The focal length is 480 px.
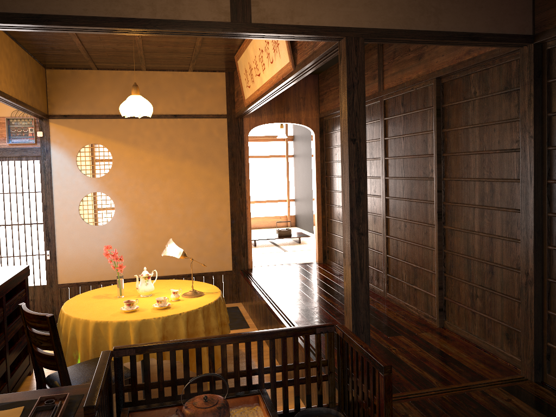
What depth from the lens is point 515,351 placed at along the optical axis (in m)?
3.14

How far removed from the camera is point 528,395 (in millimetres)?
2728

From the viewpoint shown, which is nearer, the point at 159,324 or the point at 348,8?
the point at 348,8

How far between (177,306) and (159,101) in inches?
123

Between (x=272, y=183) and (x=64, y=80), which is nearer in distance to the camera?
(x=64, y=80)

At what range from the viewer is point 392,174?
460 cm

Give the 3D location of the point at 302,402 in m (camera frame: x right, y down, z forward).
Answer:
(0.18, 1.57, 3.62)

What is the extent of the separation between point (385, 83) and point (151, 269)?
366cm

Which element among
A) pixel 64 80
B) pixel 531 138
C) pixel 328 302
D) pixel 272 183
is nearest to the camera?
pixel 531 138

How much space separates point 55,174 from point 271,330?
4376 millimetres

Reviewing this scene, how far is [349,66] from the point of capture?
2523mm

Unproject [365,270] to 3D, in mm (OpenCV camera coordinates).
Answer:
(470, 410, 2594)

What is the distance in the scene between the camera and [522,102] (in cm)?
288

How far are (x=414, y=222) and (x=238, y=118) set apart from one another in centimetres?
296

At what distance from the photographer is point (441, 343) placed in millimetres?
3542

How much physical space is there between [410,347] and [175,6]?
275cm

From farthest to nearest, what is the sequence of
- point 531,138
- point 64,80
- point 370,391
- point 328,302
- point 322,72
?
point 322,72 > point 64,80 > point 328,302 > point 531,138 > point 370,391

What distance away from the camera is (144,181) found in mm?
6059

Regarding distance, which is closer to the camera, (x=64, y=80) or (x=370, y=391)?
(x=370, y=391)

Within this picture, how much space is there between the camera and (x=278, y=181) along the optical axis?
15.2 metres

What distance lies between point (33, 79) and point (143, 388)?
4.10 meters

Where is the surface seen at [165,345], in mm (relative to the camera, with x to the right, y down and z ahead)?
(-540, 727, 2317)

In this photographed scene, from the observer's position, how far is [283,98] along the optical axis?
21.1ft
